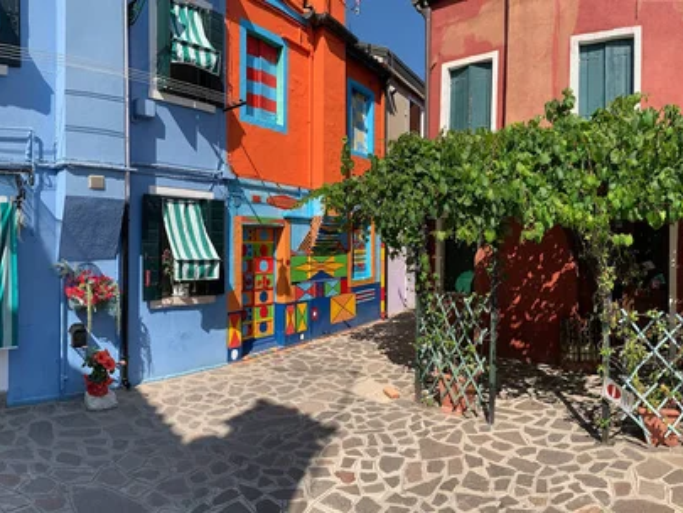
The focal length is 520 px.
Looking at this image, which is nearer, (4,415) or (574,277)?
(4,415)

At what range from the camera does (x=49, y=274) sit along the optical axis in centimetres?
700

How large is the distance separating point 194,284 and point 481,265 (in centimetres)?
506

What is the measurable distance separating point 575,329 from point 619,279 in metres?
1.24

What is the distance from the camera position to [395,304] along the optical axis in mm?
15748

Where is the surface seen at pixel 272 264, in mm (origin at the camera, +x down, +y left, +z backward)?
(158, 1453, -10633)

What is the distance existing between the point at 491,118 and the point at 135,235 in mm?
6565

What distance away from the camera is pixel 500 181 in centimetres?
579

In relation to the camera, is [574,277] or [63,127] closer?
[63,127]

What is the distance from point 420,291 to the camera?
7.18m

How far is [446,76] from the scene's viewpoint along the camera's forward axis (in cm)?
1019

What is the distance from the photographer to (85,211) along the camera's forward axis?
23.2 ft

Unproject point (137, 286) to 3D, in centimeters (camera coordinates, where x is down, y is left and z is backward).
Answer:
(46, 318, -782)

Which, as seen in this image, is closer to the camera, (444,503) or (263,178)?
(444,503)

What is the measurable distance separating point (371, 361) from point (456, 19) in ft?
22.2

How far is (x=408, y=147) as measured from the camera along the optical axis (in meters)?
6.66

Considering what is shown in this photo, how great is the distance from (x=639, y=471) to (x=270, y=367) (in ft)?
19.0

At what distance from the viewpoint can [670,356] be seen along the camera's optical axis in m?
6.16

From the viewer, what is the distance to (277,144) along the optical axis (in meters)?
10.4

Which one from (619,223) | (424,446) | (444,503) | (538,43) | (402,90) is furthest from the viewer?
(402,90)

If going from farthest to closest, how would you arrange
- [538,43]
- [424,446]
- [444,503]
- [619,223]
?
[538,43] > [619,223] > [424,446] > [444,503]

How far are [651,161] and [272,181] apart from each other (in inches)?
263

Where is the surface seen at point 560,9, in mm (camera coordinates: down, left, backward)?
(-4207, -3710, -9022)
